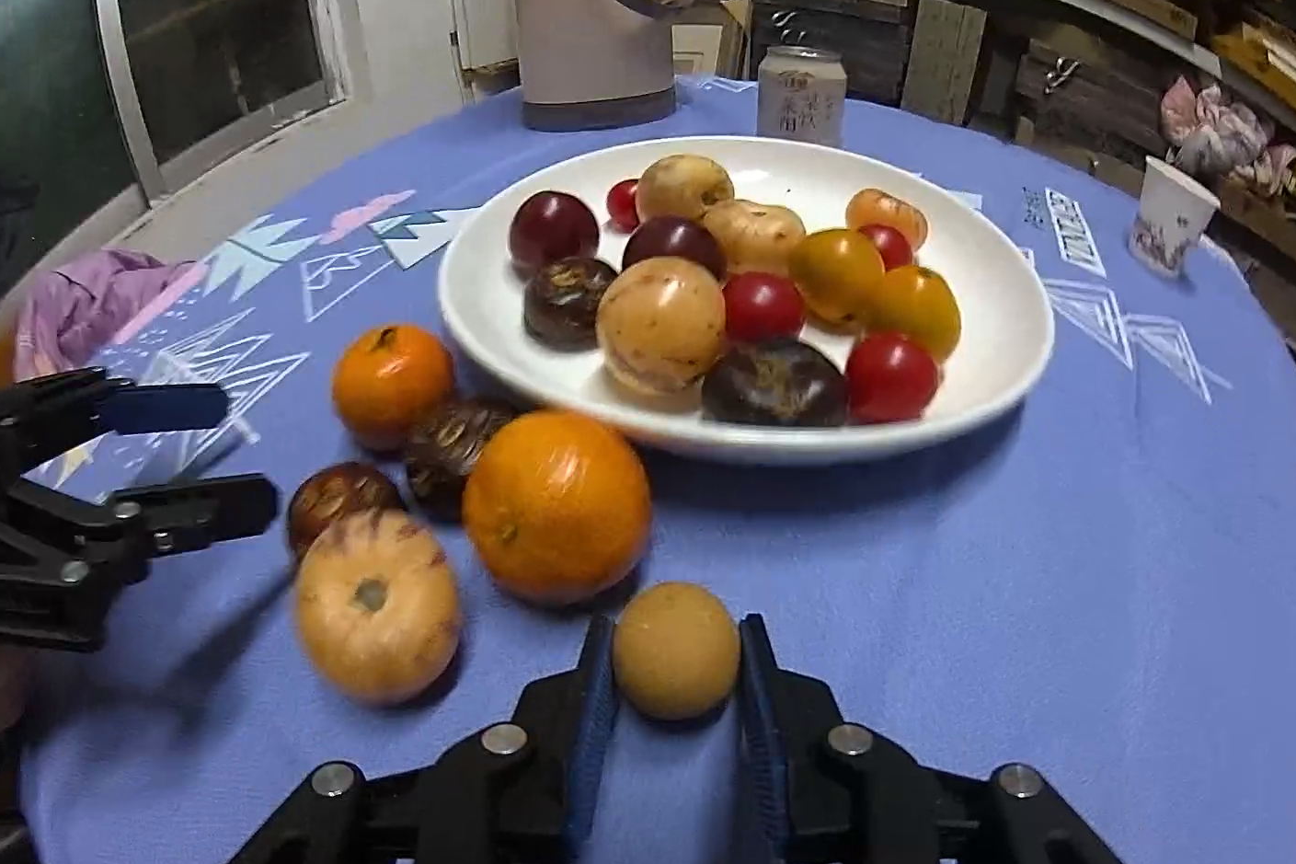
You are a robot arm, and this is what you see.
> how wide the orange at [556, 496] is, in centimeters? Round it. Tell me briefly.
The orange at [556, 496] is roughly 4 cm across.
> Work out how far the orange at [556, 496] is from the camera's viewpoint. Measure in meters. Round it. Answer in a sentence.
Relative to the camera, the orange at [556, 496] sits at a depth of 0.12 m.
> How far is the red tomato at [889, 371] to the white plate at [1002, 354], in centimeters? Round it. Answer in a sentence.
The real-world distance between the red tomato at [889, 371] and the white plate at [1002, 354] is approximately 7 cm.
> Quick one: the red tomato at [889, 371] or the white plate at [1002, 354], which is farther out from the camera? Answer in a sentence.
Comparing the white plate at [1002, 354] with the red tomato at [889, 371], the object at greater depth is the white plate.
